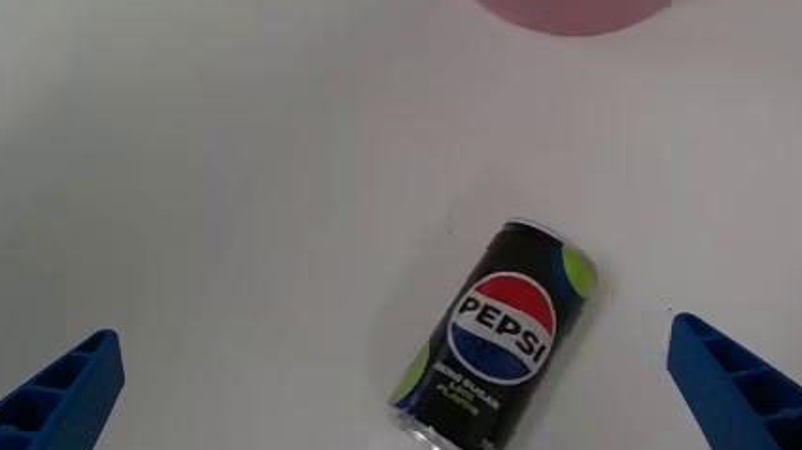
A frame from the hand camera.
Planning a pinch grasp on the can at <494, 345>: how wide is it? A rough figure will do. 5 cm
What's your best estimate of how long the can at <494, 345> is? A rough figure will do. 10 cm
